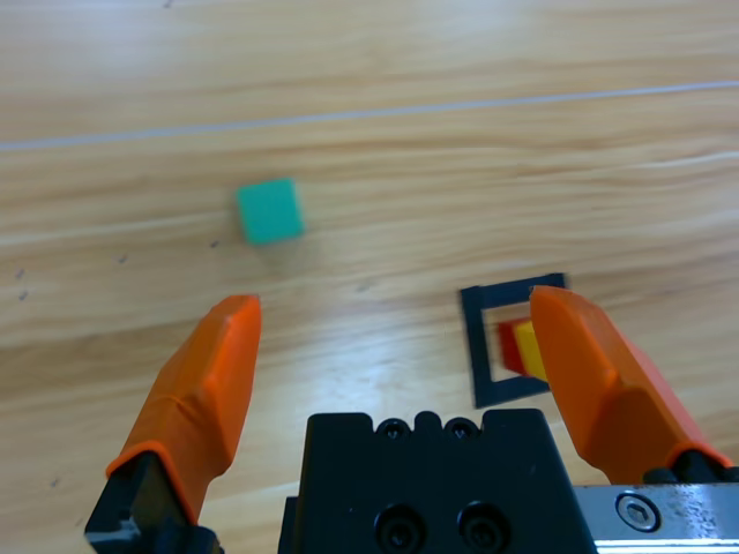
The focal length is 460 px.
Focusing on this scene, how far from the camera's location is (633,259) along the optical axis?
0.414 metres

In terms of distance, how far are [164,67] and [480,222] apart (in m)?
0.277

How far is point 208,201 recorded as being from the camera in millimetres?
346

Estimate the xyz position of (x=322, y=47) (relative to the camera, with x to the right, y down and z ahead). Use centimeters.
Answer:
(-3.7, -18.7, 36.2)

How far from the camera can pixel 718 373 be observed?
431 millimetres

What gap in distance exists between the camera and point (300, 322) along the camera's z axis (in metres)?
0.359

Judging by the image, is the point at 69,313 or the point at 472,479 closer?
the point at 472,479

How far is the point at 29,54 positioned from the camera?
0.324 m

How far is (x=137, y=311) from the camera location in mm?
337

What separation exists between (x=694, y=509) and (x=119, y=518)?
0.087 m

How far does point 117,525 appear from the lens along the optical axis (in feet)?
0.225

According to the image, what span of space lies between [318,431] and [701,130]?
0.505m

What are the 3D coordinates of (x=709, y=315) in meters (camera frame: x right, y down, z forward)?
(0.326, 0.034, 0.429)

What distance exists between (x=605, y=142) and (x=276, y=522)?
43.0cm

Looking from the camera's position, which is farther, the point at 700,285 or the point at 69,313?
the point at 700,285

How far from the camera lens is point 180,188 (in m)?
0.343

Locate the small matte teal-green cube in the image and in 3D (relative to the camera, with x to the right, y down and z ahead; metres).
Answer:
(268, 210), at (-0.069, -0.048, 0.315)
